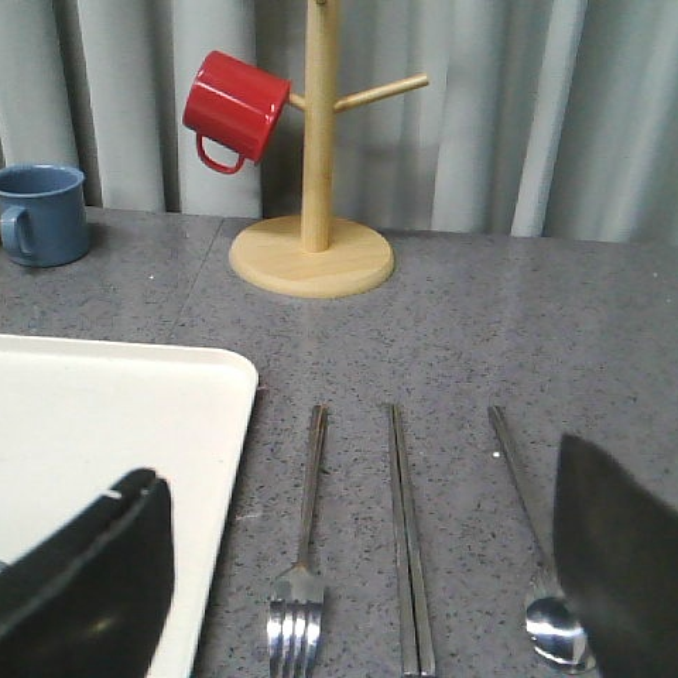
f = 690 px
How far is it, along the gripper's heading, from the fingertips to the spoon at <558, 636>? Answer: It's 0.154 m.
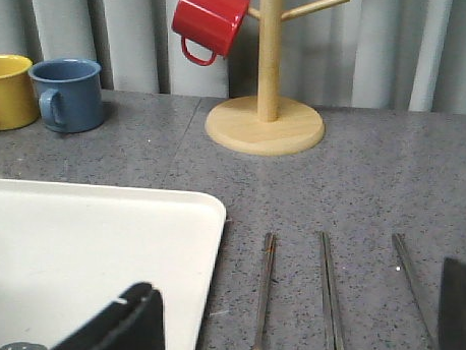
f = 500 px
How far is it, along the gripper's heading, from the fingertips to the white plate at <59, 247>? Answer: It's 0.271 m.
